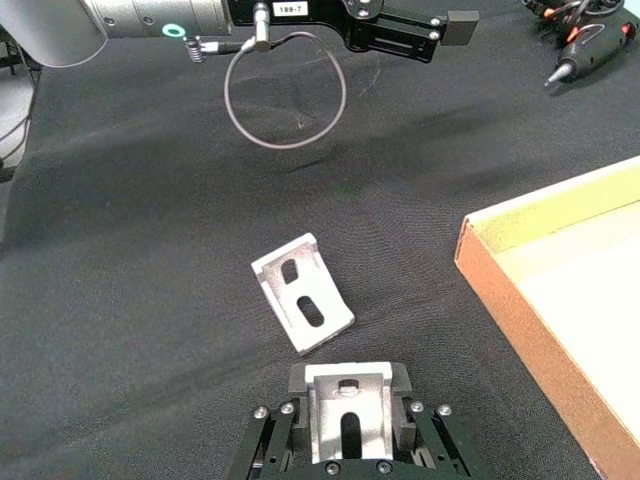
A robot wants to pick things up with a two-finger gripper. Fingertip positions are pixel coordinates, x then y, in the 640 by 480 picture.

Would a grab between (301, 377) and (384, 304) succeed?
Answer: No

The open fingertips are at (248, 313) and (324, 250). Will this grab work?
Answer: Yes

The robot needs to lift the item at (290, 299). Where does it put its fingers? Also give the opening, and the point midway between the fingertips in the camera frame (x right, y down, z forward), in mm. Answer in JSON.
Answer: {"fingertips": [[255, 323], [345, 270]], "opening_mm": 58, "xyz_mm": [-10, 31, 219]}

